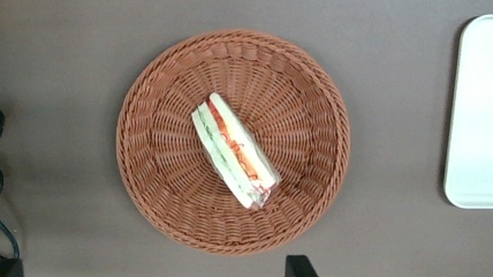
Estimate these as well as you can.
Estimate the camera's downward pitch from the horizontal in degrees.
75
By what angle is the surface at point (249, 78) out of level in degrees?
2
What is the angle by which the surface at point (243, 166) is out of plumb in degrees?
51
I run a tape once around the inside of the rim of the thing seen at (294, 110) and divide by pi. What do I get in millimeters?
276
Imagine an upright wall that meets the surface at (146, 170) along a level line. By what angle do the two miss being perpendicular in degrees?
53
